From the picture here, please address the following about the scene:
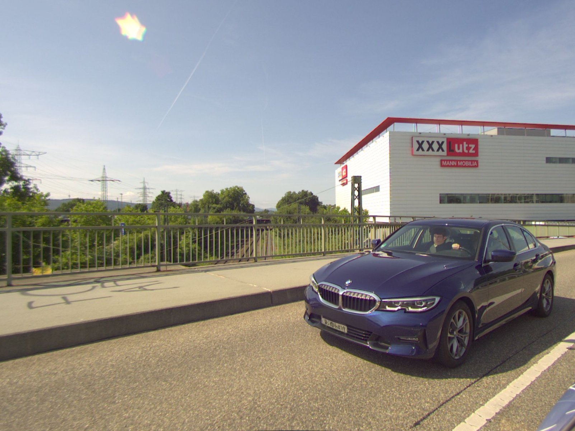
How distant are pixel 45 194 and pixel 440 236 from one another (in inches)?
2013

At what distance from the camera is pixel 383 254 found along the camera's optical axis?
455 cm

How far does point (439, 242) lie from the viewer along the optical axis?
507 cm

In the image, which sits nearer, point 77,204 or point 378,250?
point 378,250

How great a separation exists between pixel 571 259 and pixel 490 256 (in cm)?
1123

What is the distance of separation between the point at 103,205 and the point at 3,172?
26.9 m

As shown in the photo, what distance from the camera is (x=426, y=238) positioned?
593 cm

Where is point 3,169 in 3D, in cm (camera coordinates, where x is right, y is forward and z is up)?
(-2796, 3575, 437)

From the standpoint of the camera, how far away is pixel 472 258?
13.8ft

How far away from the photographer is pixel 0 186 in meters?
33.7

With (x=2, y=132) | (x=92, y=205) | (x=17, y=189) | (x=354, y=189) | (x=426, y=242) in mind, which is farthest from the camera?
(x=92, y=205)

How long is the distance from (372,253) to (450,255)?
0.93 meters

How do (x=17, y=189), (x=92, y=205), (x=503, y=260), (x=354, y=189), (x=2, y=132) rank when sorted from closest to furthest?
1. (x=503, y=260)
2. (x=354, y=189)
3. (x=2, y=132)
4. (x=17, y=189)
5. (x=92, y=205)

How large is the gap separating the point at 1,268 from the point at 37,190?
2322 cm

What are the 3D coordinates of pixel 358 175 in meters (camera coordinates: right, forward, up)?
(3.03, 14.99, 1.61)

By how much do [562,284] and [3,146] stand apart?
47484 mm

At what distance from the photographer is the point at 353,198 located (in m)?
15.0

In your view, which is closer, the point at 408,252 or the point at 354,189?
the point at 408,252

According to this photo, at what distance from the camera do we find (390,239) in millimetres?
5453

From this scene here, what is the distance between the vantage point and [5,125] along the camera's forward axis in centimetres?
3174

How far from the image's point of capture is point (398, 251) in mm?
4577

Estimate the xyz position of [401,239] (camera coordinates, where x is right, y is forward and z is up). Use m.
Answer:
(1.71, 5.32, -0.34)
